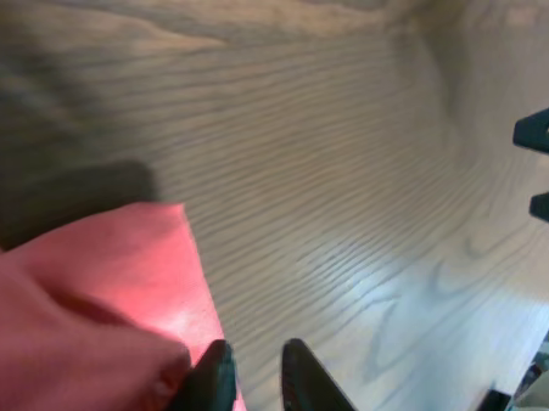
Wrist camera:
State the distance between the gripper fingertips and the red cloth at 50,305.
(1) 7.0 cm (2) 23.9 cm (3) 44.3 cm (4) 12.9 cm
(1) 7.0 cm
